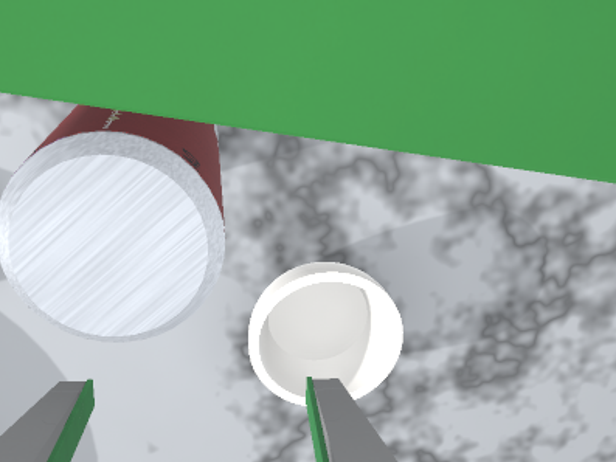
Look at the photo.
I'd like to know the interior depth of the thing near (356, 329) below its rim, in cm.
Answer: 2 cm
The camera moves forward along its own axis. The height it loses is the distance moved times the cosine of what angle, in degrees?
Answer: 23 degrees
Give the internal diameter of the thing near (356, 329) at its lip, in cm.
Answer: 6 cm
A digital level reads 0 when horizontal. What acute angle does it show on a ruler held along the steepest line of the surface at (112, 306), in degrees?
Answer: 0 degrees
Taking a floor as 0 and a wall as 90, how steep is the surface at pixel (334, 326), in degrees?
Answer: 0 degrees
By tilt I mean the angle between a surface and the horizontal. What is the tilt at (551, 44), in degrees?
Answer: 0 degrees
